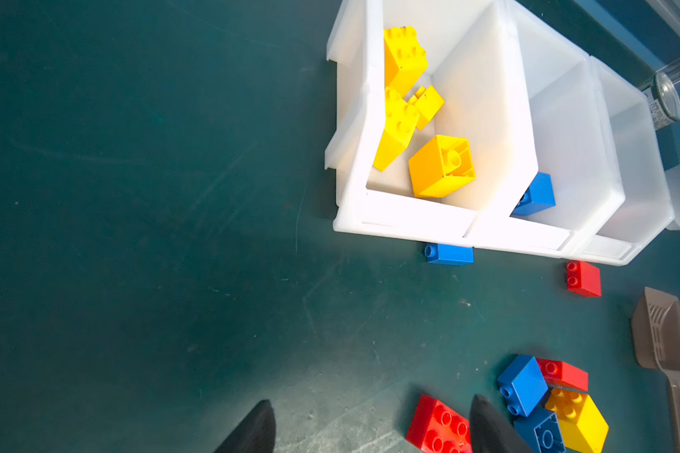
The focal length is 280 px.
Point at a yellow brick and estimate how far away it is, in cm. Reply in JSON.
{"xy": [583, 425], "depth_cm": 23.7}
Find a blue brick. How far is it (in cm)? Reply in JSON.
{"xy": [522, 384], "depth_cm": 23.4}
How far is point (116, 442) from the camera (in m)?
0.131
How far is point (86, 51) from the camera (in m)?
0.155
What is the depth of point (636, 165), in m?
0.315
